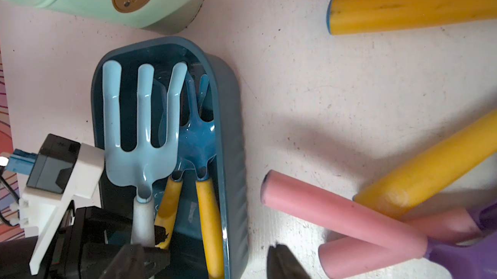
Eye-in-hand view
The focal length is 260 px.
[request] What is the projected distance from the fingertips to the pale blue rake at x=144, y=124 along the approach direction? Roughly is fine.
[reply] 15 centimetres
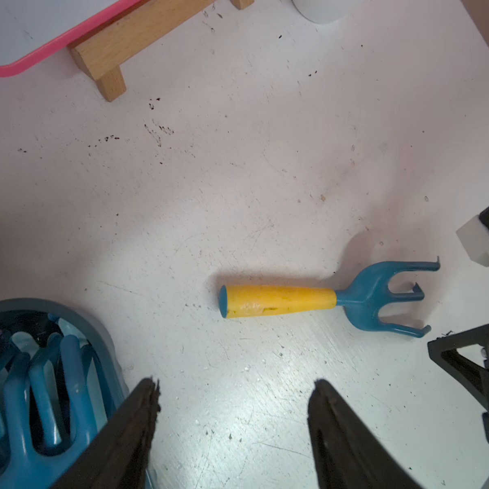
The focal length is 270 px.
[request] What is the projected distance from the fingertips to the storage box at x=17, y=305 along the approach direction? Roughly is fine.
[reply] 5 centimetres
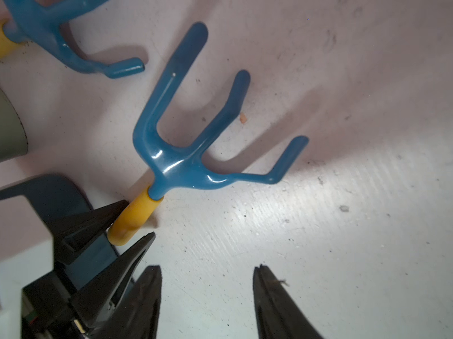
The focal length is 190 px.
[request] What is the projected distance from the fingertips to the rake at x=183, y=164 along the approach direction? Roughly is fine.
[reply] 5 centimetres
